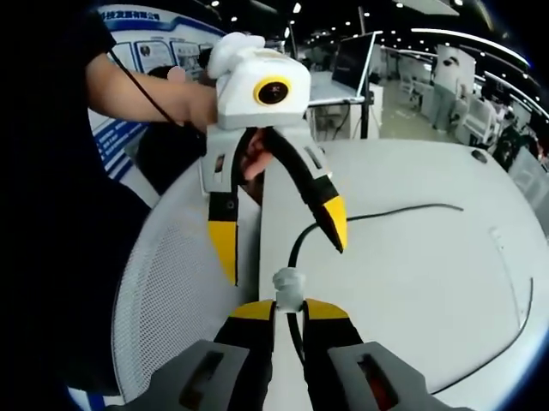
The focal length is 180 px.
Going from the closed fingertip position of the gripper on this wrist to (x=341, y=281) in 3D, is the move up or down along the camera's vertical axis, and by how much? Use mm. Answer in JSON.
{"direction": "down", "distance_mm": 45}

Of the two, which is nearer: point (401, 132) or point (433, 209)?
point (433, 209)

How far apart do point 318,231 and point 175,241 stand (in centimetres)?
24.3

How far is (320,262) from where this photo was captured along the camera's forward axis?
288 millimetres

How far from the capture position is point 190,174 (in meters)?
0.265

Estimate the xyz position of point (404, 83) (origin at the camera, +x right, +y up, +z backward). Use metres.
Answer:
(3.032, 3.244, -2.865)

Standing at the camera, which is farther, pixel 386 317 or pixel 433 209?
pixel 433 209

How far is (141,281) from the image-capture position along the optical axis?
0.528 ft

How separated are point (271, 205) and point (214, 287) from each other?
0.211 meters

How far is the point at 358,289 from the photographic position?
0.245 meters

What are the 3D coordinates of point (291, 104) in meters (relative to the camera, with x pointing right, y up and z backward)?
(0.006, 0.085, -0.123)

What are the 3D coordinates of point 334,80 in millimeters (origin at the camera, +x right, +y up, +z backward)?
(221, 573, -609)

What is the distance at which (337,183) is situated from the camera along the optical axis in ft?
1.349

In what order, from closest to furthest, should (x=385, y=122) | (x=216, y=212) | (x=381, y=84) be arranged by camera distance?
1. (x=216, y=212)
2. (x=385, y=122)
3. (x=381, y=84)

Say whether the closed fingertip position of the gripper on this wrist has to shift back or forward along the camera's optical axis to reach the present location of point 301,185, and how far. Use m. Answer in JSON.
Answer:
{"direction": "forward", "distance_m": 0.031}

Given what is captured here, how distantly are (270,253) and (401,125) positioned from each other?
3359 mm

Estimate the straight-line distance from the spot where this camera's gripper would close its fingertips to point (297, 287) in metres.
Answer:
0.017

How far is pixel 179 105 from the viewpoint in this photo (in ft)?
0.546

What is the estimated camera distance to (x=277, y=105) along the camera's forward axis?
0.396 feet

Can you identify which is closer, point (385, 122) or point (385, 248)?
point (385, 248)

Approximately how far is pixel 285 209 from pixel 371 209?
181mm

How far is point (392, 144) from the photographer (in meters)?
0.515

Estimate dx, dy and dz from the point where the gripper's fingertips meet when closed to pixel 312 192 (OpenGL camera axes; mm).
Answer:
(21, 79, -24)

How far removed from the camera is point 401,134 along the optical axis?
2.156m

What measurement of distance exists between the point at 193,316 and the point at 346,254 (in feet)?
0.851

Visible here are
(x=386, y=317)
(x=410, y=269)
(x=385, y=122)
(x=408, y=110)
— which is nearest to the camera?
(x=386, y=317)

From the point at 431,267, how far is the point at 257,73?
370 mm
